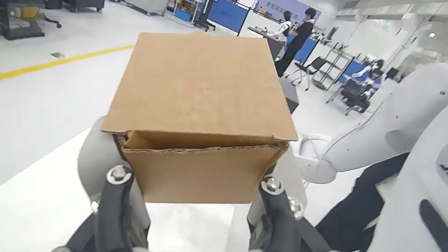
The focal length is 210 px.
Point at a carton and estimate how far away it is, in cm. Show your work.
Pixel: (199, 109)
Endpoints: (105, 117), (291, 117)
Apparent span = 291 - 105 = 186 px
Actual span ≈ 8.4 cm
Depth = focal length * actual span / apparent span = 210 * 8.4 / 186 = 9.5 cm
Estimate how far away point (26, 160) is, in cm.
128.2
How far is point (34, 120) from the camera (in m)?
1.540
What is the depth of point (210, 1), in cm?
643.1
